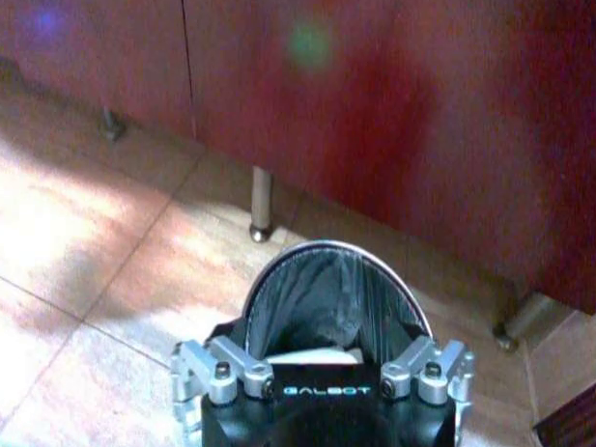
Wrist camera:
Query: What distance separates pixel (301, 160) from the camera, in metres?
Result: 0.615 metres.
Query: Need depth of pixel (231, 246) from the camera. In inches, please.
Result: 32.9 inches.
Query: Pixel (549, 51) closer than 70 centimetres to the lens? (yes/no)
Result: Yes.
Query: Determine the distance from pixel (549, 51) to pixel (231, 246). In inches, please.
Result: 27.4 inches.
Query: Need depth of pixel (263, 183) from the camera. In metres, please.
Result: 0.776 metres.
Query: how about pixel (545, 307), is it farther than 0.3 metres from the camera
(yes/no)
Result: Yes.
